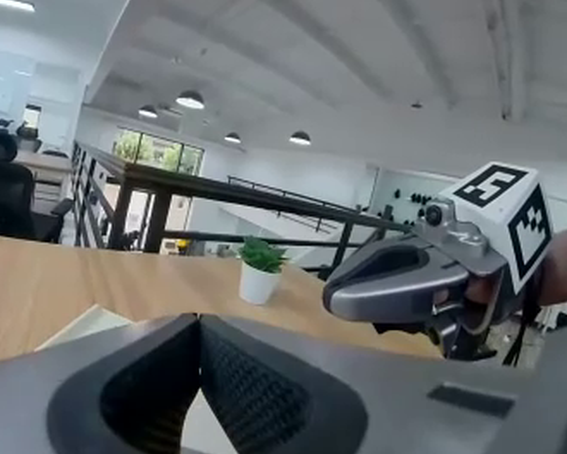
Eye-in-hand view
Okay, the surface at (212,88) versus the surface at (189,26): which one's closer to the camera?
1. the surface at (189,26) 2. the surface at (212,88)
1. the surface at (189,26)
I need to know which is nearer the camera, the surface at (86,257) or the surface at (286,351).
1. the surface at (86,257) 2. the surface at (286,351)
2. the surface at (286,351)
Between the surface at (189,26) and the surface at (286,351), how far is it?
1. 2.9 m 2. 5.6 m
2. 5.6 m
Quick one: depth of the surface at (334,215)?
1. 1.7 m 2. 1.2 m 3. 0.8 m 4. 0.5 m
1. 1.7 m
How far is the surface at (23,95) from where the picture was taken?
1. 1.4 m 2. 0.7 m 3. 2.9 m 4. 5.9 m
3. 2.9 m
